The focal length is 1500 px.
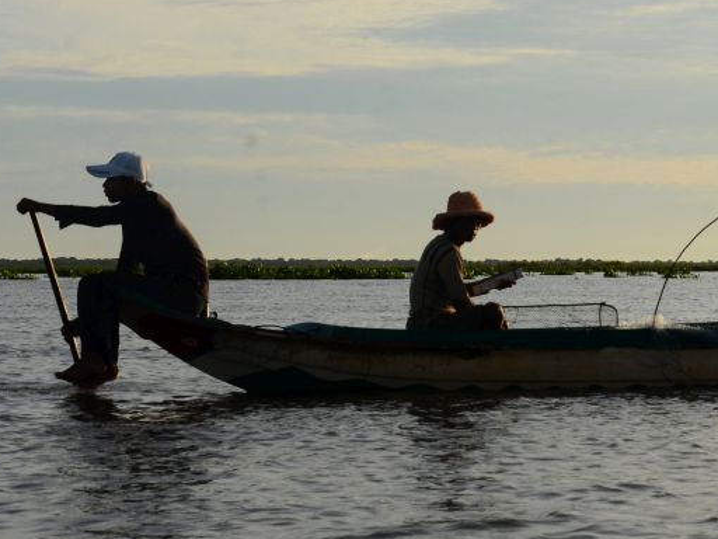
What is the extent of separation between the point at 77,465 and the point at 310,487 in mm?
2484

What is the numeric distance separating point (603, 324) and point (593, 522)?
9396 mm

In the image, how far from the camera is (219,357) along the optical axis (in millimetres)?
17617

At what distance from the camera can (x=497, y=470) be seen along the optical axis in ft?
38.7

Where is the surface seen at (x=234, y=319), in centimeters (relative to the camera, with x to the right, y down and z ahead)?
(-343, 138, 4186)

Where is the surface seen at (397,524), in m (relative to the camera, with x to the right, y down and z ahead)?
(0.25, 1.62, 9.57)

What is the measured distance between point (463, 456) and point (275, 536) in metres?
3.78

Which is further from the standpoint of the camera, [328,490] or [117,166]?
[117,166]

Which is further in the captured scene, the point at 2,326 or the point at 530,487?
the point at 2,326

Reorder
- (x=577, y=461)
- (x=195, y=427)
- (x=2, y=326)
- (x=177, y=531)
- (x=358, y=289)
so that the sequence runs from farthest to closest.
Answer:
(x=358, y=289), (x=2, y=326), (x=195, y=427), (x=577, y=461), (x=177, y=531)

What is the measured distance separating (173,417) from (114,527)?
6.84 metres

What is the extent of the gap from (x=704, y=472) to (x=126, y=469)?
4.63 meters

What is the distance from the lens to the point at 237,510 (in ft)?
33.4

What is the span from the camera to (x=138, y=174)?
16926 millimetres

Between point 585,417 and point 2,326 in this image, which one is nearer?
point 585,417

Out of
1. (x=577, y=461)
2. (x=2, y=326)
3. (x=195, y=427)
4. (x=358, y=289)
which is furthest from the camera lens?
(x=358, y=289)

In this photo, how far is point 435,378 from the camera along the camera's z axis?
1757 centimetres

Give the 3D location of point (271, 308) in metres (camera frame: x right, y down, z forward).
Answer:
(-2.97, 1.31, 51.26)

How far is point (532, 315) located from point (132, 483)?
10.2 metres

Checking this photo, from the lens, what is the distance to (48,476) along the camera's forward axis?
39.3 ft

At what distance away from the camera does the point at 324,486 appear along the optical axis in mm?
11190

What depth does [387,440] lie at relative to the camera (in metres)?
14.0

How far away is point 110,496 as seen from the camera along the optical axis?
10928mm
